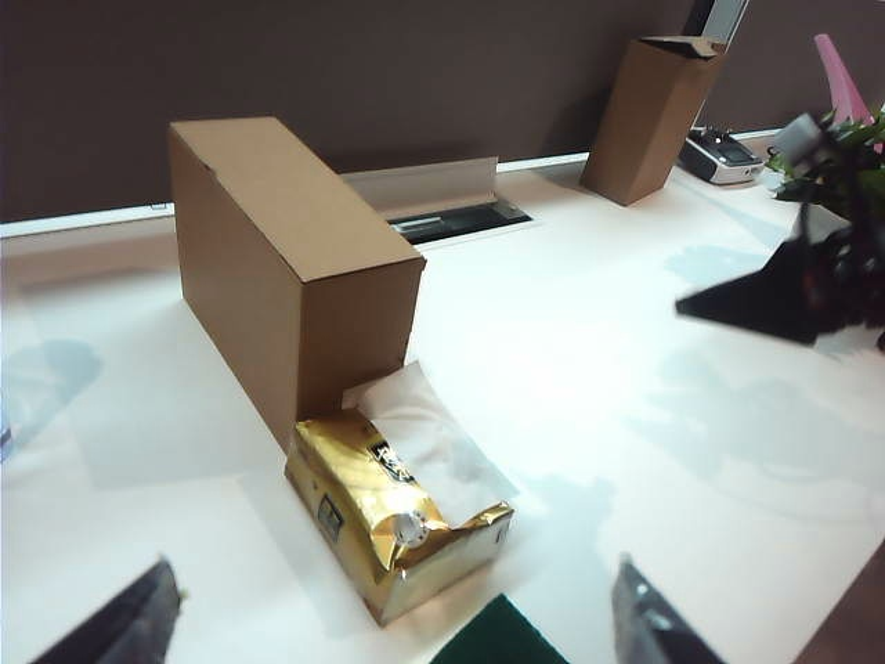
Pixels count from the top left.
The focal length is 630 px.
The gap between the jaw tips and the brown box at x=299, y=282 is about 30.2 centimetres.
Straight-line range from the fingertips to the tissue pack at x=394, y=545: 29.7 centimetres.
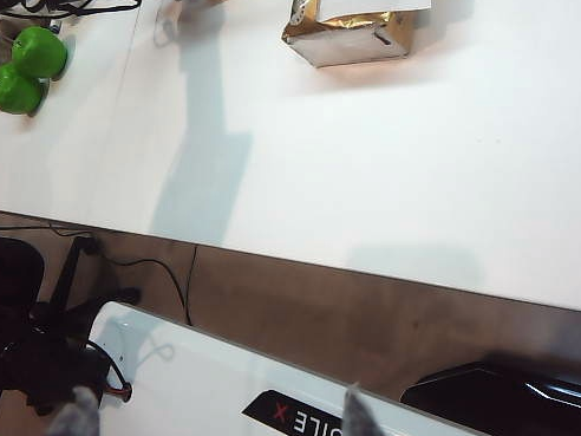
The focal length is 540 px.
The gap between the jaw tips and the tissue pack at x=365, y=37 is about 36.4 centimetres.
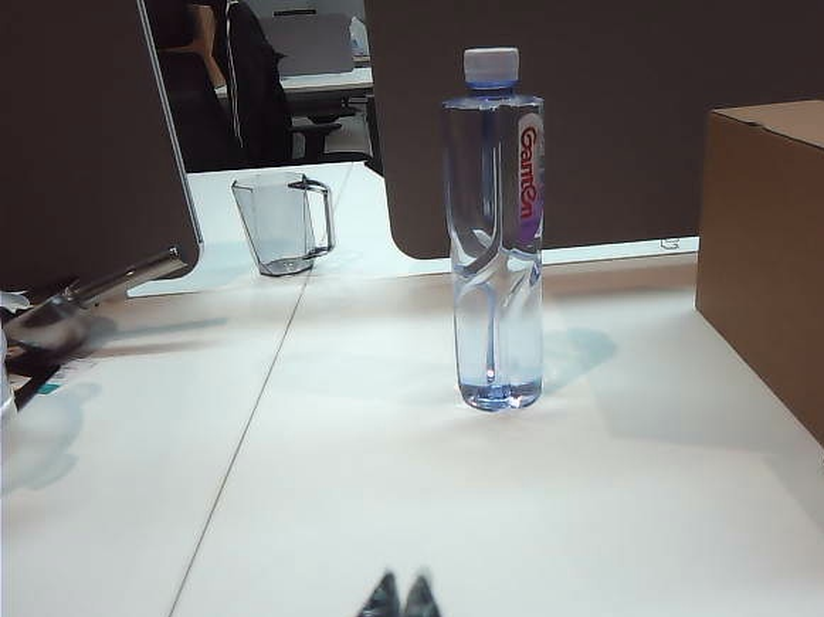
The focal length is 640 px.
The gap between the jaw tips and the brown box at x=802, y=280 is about 38.3 centimetres.
